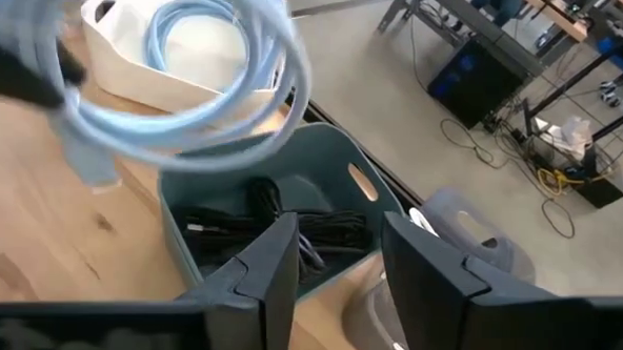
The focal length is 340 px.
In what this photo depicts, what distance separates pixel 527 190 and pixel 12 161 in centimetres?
283.0

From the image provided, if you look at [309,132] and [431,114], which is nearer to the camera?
[309,132]

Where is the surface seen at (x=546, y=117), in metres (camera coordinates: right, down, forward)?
(2.002, -0.493, 2.856)

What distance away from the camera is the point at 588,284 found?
2.111m

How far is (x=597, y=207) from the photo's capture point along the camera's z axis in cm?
276.0

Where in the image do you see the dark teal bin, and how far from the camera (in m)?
(319, 175), 0.410 m

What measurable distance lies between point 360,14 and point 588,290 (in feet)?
8.665

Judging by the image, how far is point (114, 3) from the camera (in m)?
0.379

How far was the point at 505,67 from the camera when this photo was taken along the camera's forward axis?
2.249 meters

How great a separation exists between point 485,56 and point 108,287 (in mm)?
2594

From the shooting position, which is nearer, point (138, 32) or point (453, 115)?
point (138, 32)

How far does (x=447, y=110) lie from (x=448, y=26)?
89.7 cm

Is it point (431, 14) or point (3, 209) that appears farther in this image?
point (431, 14)

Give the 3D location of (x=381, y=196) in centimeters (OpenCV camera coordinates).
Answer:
(7.3, 2.2, 35.7)

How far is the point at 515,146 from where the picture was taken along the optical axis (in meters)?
2.753

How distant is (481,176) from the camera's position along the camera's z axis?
2.307 meters

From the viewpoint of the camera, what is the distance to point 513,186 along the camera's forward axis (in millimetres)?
2402

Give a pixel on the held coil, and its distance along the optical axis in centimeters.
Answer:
[180, 85], 34.5 centimeters

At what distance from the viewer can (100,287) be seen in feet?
0.866
